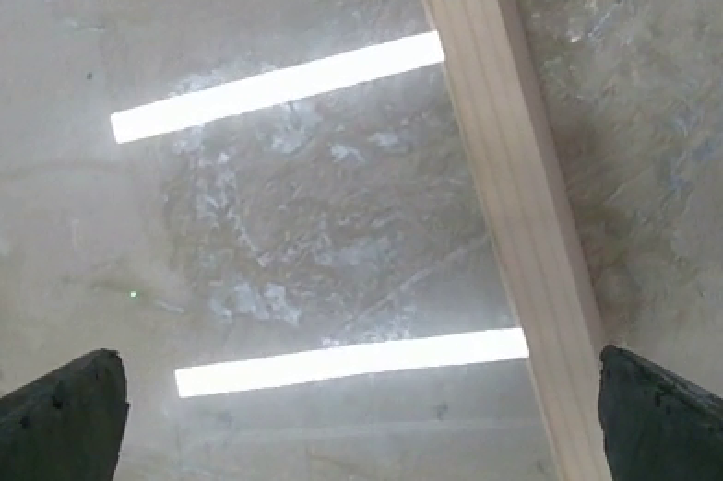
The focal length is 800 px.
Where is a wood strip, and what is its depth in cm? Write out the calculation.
Position in the image: (546, 246)
Edges: (489, 224), (567, 202)
Apparent size = √((567 − 489)² + (224 − 202)²) = 81 px
Real size ≈ 2.0 cm
Distance from the camera = focal length × real size / apparent size = 800 × 2.0 / 81 = 19.8 cm
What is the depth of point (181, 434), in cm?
25.4
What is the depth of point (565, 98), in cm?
18.8
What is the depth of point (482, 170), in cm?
19.9
